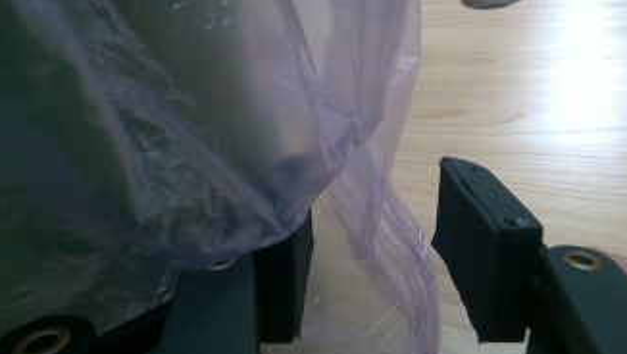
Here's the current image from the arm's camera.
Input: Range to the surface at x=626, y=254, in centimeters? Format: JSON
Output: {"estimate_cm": 15.5}
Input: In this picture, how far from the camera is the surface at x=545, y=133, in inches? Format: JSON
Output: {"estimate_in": 8.3}
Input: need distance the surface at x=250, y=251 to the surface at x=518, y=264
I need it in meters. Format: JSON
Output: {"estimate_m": 0.048}
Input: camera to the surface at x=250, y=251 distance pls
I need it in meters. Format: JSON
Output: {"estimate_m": 0.076}
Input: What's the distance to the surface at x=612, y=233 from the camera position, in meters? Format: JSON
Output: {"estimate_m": 0.162}
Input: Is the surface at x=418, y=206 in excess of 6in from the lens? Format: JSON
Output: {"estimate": true}
